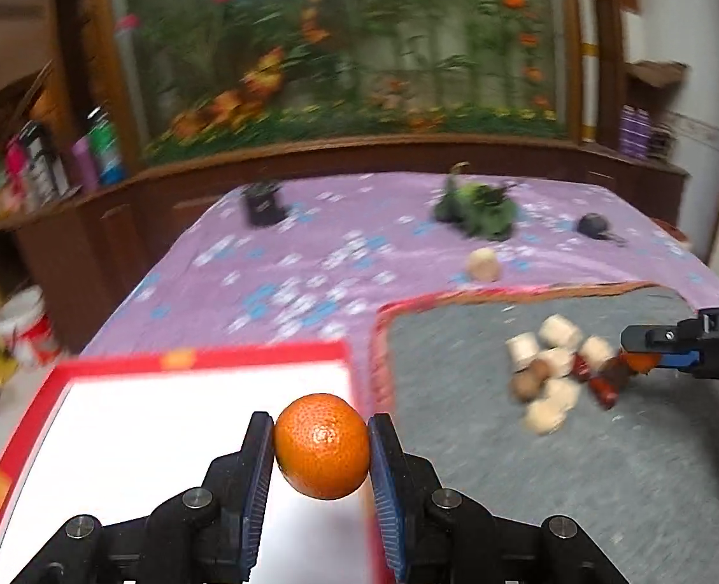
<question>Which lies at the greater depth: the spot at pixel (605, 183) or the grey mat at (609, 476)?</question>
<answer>The spot at pixel (605, 183).</answer>
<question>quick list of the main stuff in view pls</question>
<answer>orange fruit, black grippers, red-edged white board, grey board, pale chunks, purple cloth, leafy green item, bottles</answer>
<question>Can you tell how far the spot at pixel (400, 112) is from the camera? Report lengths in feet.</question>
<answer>Around 4.6 feet.</answer>
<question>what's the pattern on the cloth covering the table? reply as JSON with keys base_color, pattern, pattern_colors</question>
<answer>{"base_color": "purple", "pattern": "floral", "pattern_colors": ["white", "blue"]}</answer>
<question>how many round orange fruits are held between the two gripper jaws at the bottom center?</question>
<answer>just one</answer>
